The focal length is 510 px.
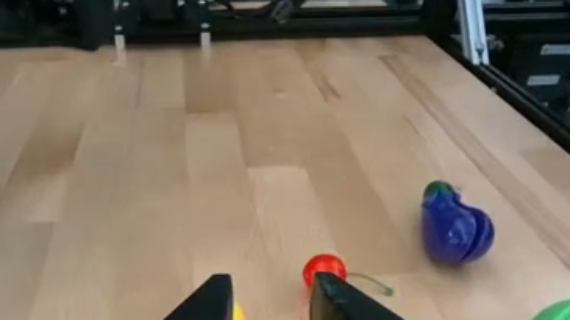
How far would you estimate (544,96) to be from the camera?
0.790m

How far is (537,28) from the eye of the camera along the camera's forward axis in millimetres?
747

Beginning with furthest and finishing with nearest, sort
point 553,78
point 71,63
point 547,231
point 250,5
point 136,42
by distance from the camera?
point 553,78 > point 250,5 > point 136,42 > point 71,63 > point 547,231

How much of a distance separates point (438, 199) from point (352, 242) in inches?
2.45

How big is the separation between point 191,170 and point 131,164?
0.050 m

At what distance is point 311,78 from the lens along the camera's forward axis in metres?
0.577

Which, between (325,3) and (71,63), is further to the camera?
(325,3)

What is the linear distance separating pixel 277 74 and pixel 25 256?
1.163ft

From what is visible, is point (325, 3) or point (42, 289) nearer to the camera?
point (42, 289)

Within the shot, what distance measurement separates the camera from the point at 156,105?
1.639 ft

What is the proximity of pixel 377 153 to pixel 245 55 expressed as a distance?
0.840ft

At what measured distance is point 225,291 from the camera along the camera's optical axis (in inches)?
3.59

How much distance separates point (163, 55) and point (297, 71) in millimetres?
166

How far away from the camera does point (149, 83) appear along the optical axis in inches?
21.38

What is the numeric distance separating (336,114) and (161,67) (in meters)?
0.217

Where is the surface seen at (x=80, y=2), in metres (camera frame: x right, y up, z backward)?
(-0.116, 0.089, -0.283)

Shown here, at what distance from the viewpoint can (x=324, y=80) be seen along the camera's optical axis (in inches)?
22.63

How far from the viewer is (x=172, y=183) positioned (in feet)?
1.265

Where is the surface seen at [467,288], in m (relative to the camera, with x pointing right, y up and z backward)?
(0.109, -0.078, -0.312)

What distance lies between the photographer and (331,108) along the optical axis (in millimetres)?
514

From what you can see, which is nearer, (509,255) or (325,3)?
(509,255)

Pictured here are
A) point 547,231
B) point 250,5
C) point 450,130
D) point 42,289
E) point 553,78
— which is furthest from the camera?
point 553,78

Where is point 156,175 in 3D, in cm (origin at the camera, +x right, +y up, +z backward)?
(-10.2, -1.2, -39.3)
